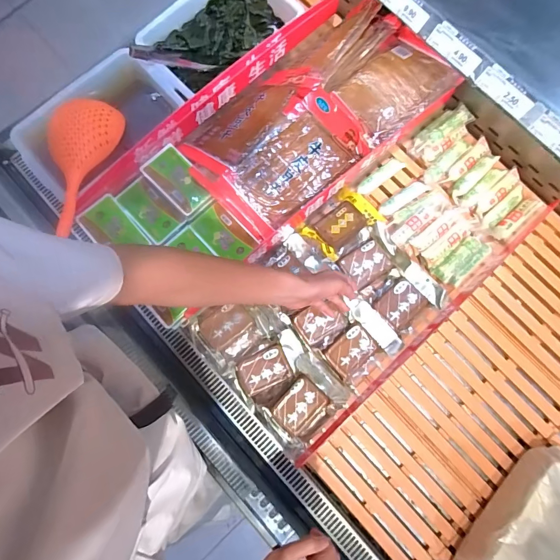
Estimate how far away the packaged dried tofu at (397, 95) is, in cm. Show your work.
Edges: (367, 142), (457, 71)
True size ≈ 25.1 cm
Size in the image = √((457 - 367)² + (142 - 71)²) = 115 px
Focal length ≈ 360 px
Depth = focal length · true size / size in the image = 360 · 25.1 / 115 = 78.6 cm
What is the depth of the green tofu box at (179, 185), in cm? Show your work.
Edges: (154, 155), (204, 206)
True size ≈ 15.0 cm
Size in the image = √((204 - 154)² + (206 - 155)²) = 71 px
Depth = focal length · true size / size in the image = 360 · 15.0 / 71 = 76.1 cm
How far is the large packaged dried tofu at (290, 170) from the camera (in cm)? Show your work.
Edges: (244, 215), (350, 110)
True size ≈ 31.4 cm
Size in the image = √((350 - 244)² + (215 - 110)²) = 149 px
Depth = focal length · true size / size in the image = 360 · 31.4 / 149 = 75.9 cm
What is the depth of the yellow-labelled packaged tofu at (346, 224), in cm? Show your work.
Edges: (368, 200), (319, 249)
True size ≈ 15.5 cm
Size in the image = √((368 - 319)² + (249 - 200)²) = 69 px
Depth = focal length · true size / size in the image = 360 · 15.5 / 69 = 80.9 cm
